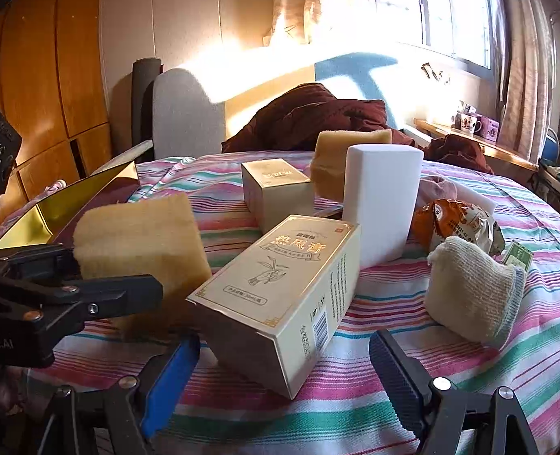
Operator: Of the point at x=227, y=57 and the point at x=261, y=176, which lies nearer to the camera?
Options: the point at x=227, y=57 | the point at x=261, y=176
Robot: the point at x=261, y=176
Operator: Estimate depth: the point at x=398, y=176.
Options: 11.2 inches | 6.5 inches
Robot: 6.5 inches
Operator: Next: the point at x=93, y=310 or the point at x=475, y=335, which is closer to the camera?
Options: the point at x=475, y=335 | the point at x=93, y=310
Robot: the point at x=93, y=310
